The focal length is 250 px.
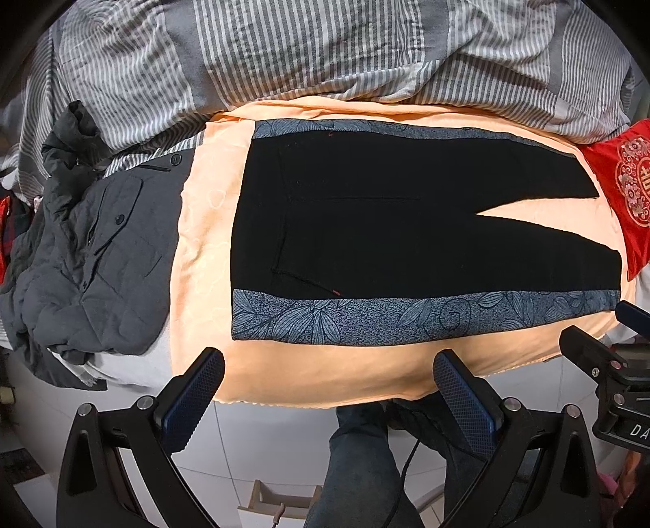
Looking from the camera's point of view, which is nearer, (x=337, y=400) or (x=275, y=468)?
(x=337, y=400)

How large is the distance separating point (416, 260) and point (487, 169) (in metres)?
0.241

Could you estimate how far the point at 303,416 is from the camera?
742 mm

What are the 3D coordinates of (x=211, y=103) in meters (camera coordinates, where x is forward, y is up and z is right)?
(0.341, 0.315, -0.212)

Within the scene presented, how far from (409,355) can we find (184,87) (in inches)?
22.48

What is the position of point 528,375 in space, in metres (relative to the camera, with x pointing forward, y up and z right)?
(0.743, -0.416, 0.843)

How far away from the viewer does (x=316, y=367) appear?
31.1cm

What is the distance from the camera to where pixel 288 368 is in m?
0.311

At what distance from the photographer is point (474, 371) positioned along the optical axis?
33.3 cm

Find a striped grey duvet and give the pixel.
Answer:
(325, 53)

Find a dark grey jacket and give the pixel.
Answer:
(89, 252)

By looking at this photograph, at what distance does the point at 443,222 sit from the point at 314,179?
0.191 meters

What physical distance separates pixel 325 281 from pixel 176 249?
219 mm

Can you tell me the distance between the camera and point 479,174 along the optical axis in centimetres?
34.7

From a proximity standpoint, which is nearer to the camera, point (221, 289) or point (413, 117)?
point (221, 289)

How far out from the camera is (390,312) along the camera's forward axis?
11.48 inches

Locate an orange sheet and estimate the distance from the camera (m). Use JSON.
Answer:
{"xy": [203, 252], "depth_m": 0.320}

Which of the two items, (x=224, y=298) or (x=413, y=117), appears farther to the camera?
(x=413, y=117)

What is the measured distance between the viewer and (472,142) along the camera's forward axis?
0.368 m

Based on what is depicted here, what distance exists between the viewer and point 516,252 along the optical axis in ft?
0.994
